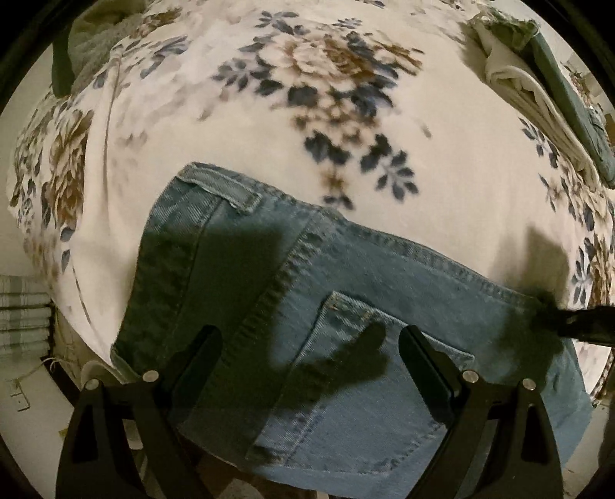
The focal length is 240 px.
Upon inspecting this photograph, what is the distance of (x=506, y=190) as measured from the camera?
0.12 m

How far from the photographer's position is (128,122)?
0.421 feet
